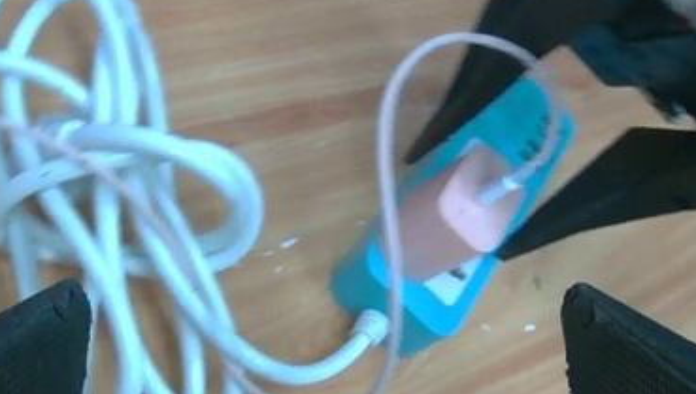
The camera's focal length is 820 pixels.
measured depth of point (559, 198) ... 32.1 centimetres.
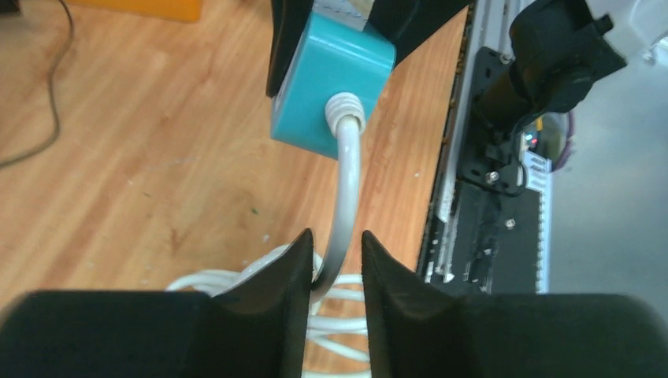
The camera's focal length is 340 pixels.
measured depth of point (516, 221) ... 35.7 centimetres.
